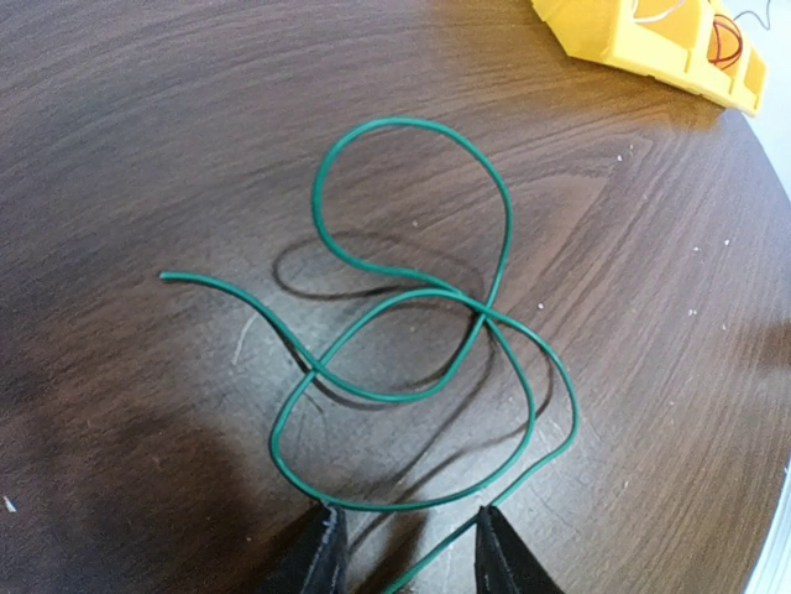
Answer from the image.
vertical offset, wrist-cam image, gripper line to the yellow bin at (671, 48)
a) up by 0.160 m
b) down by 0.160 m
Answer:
a
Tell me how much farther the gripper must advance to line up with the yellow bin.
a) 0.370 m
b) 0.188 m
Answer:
b
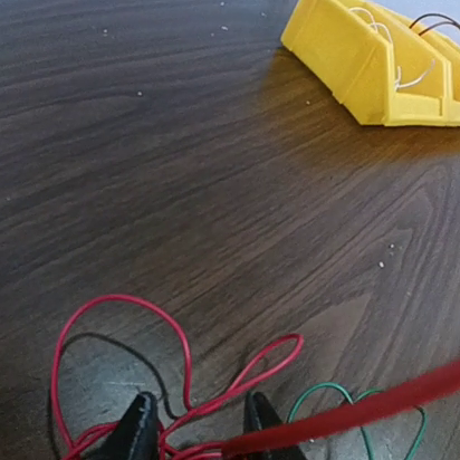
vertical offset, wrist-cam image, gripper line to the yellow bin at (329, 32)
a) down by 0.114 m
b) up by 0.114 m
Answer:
b
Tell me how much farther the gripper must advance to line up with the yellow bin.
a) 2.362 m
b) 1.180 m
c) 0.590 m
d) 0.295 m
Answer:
d
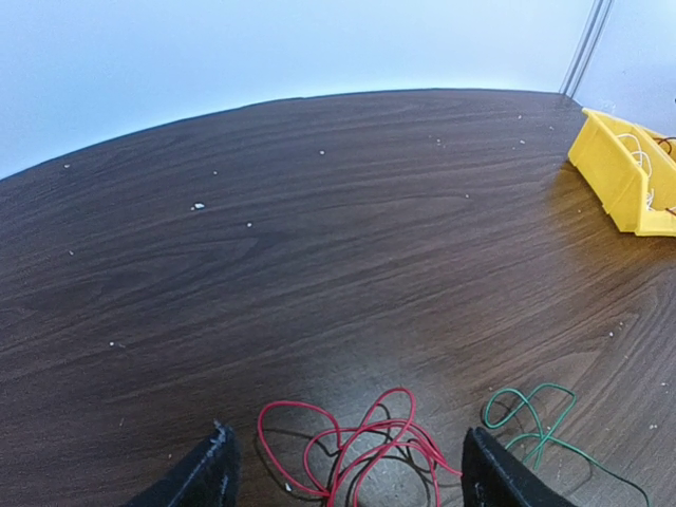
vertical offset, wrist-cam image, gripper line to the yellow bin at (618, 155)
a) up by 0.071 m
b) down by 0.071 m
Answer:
a
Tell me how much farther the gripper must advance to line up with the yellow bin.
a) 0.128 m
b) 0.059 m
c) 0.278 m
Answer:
c
